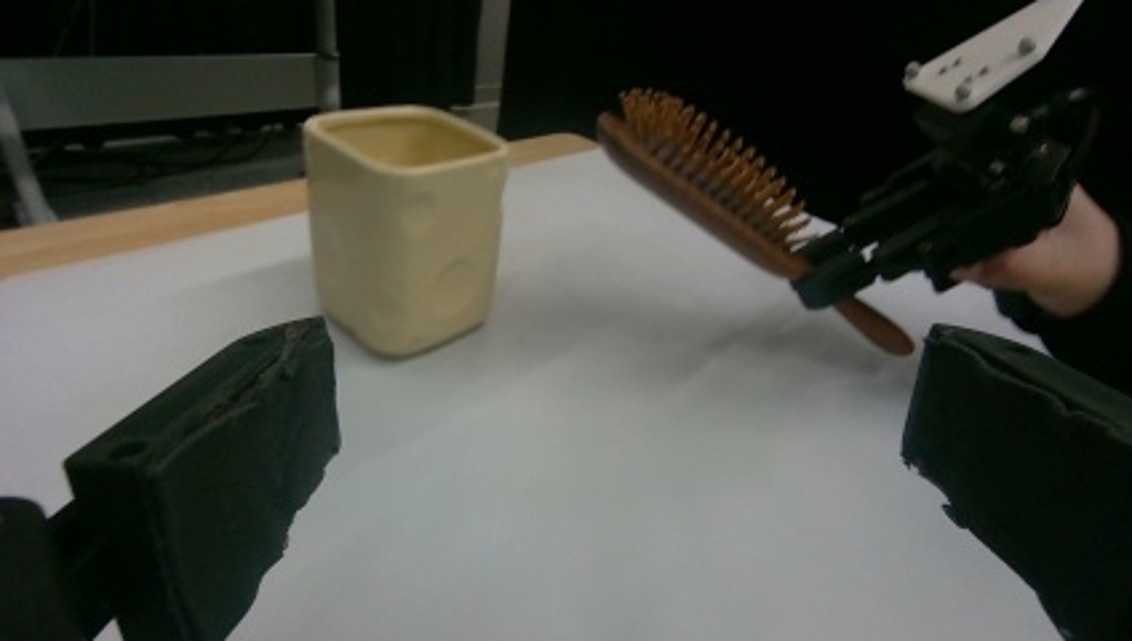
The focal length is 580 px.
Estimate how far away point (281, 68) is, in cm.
158.3
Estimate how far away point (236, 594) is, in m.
0.067
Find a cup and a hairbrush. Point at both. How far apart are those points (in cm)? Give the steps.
Cup: pixel (431, 273), depth ≈ 28.9 cm
Hairbrush: pixel (666, 142), depth ≈ 30.1 cm
Difference in the image plane ≈ 13.8 cm
Depth difference = 30.1 - 28.9 = 1.2 cm
Distance = √(difference in the image plane² + depth difference²) = √(13.8² + 1.2²) = 13.9 cm
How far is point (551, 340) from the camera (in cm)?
35.5
